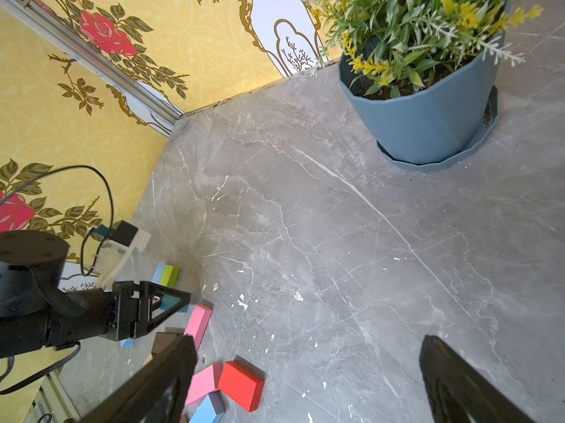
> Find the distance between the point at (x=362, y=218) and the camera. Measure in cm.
Depth: 30.2 cm.
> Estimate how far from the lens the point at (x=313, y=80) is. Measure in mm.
Looks like 478 mm.
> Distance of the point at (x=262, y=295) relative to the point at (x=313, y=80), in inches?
They're about 15.5 in apart.
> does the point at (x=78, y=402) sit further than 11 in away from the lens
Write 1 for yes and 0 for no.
1
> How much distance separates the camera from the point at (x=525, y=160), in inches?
Its depth is about 8.7 in.
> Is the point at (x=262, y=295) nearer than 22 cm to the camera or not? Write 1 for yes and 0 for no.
0
